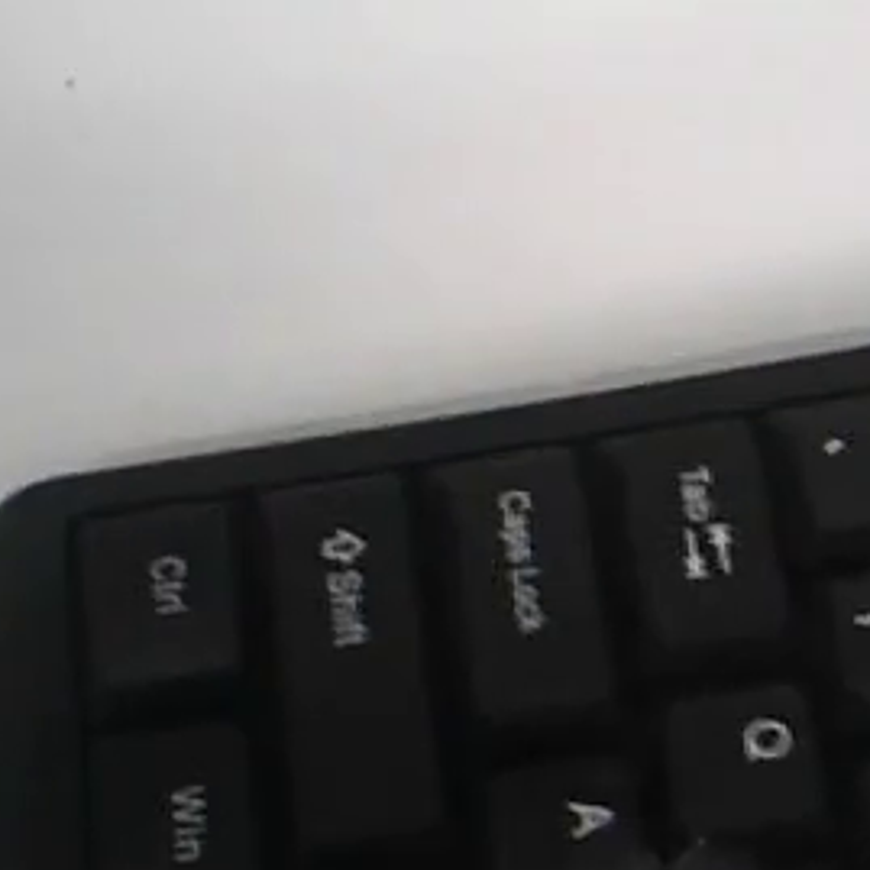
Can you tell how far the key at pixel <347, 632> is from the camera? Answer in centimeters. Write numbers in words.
seventeen centimetres

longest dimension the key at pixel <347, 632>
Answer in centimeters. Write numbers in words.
four centimetres

